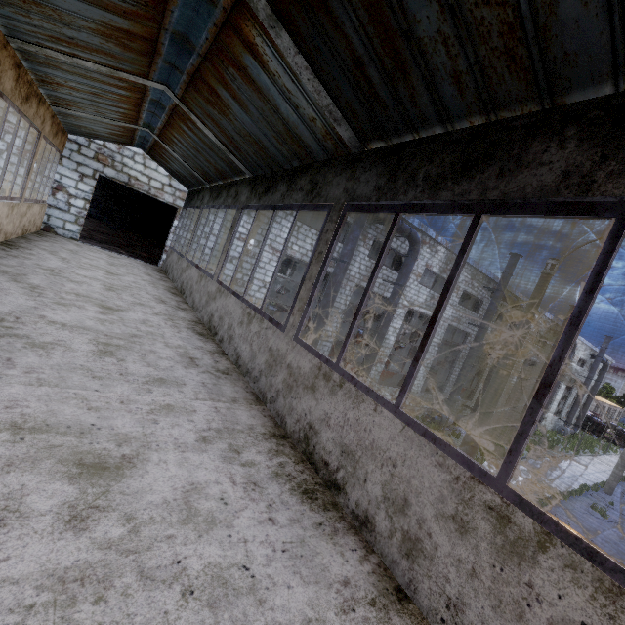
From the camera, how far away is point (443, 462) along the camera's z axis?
1.80m

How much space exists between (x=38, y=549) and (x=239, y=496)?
1.00 metres

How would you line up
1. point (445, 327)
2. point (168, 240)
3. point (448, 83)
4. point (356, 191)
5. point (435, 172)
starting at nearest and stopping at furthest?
point (448, 83) < point (435, 172) < point (356, 191) < point (168, 240) < point (445, 327)

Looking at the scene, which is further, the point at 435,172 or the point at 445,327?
the point at 445,327

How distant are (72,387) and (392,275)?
1629cm

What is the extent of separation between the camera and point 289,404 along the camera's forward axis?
3109 millimetres

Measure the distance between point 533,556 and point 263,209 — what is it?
4862 mm

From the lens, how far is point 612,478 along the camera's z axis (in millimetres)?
21484

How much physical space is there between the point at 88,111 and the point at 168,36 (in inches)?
182

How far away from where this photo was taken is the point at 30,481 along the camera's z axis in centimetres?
158

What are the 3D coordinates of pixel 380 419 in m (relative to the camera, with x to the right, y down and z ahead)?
(0.48, 0.76, 2.21)

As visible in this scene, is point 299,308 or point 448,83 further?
point 299,308

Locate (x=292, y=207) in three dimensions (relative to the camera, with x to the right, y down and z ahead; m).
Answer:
(-0.27, -1.41, 4.19)

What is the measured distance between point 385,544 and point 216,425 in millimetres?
1567

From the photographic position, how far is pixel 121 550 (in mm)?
1422

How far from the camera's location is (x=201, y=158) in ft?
22.6

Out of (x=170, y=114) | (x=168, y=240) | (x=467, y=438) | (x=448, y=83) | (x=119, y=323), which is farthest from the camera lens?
(x=168, y=240)

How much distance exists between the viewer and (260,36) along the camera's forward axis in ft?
9.06

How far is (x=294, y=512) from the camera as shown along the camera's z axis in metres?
2.06

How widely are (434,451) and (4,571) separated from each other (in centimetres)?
201

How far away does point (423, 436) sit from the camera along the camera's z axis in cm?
194

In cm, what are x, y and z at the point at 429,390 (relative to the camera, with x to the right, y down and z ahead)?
(1025, 682, 2744)

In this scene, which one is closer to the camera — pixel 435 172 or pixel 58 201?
pixel 435 172
